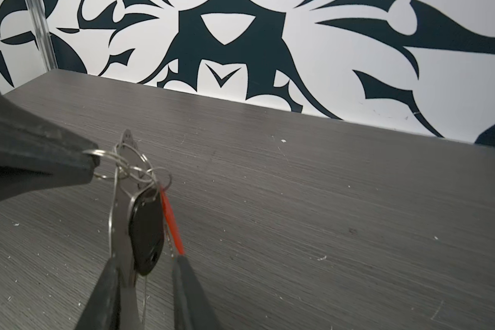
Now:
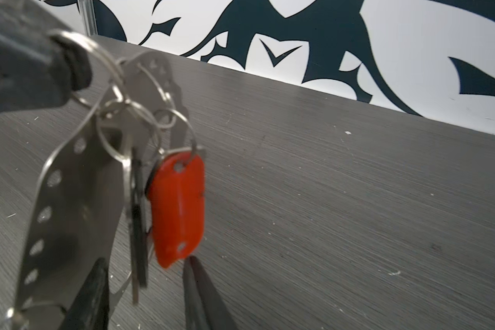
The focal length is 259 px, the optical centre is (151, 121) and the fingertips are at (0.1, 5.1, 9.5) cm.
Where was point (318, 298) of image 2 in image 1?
[262, 291]
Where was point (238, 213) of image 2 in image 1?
[194, 225]
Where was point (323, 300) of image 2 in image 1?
[266, 292]
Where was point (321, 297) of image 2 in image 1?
[264, 290]
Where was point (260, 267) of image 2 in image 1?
[213, 271]
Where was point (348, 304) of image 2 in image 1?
[286, 292]
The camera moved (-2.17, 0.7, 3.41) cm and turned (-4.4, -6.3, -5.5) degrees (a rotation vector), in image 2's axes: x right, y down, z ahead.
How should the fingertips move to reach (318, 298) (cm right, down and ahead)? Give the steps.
Match in image 1: (262, 291)
Lens distortion: small
Without the rotation = (262, 291) rotated by (4.4, 6.3, 5.5) degrees = (275, 282)
Parallax in x = 275 − 318 = -43 px
Pixels from centre = 275 − 151 = 124 px
Depth = (focal length × move right − pixels from centre × move ahead) ÷ parallax = (259 × (-2.17) − 124 × 3.41) ÷ (-43) = (-562.03 − 422.84) ÷ (-43) = -984.87 ÷ (-43) = 22.9 cm
Right of the camera ≈ 14.9 cm
Down from the camera ≈ 14.7 cm
Offset = (right, down, depth) − fingertips = (14.9, 14.7, 22.9) − (0.1, 5.1, 9.5) = (14.8, 9.6, 13.4) cm
Between the fingers? no
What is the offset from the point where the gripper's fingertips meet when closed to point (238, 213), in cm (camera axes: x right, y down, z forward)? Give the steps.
Match in image 1: (194, 225)
Lens distortion: small
Without the rotation = (194, 225) rotated by (4.4, 6.3, 5.5) degrees = (213, 210)
Parallax in x = 213 − 238 = -25 px
Pixels from centre = 213 − 151 = 62 px
Depth = (focal length × move right − pixels from centre × move ahead) ÷ parallax = (259 × (-2.17) − 62 × 3.41) ÷ (-25) = (-562.03 − 211.42) ÷ (-25) = -773.45 ÷ (-25) = 30.9 cm
Right of the camera ≈ 10.5 cm
Down from the camera ≈ 10.3 cm
Offset = (right, down, depth) − fingertips = (10.5, 10.3, 30.9) − (0.1, 5.1, 9.5) = (10.4, 5.2, 21.4) cm
Between the fingers? no
